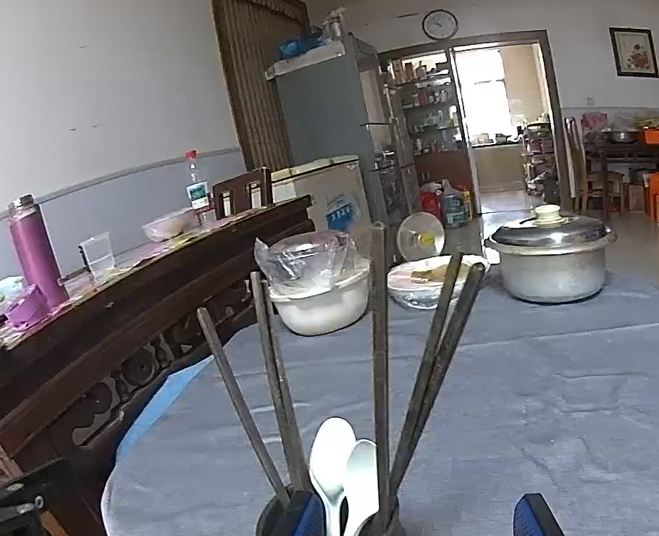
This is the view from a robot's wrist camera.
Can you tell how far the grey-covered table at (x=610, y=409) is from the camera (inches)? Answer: It's roughly 14.1 inches from the lens.
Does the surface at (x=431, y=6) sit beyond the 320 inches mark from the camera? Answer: No.
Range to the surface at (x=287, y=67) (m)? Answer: The surface at (x=287, y=67) sits about 3.194 metres away.
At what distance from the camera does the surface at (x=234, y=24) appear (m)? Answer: Roughly 2.879 metres.
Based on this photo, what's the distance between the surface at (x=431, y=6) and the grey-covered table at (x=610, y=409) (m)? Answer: Looks like 5.067 metres.
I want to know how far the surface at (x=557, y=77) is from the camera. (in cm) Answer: That's 404.4 centimetres.
